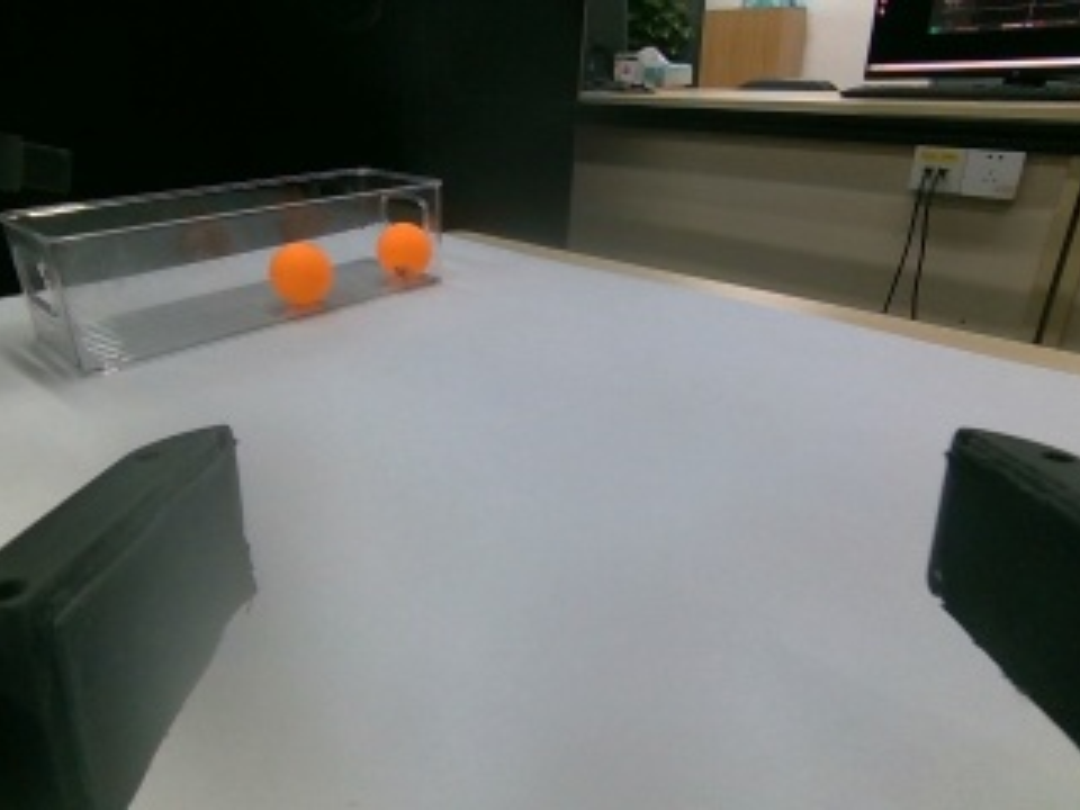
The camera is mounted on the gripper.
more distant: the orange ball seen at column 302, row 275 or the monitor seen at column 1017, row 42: monitor
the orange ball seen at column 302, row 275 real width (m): 0.037
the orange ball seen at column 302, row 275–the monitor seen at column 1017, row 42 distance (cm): 166.3
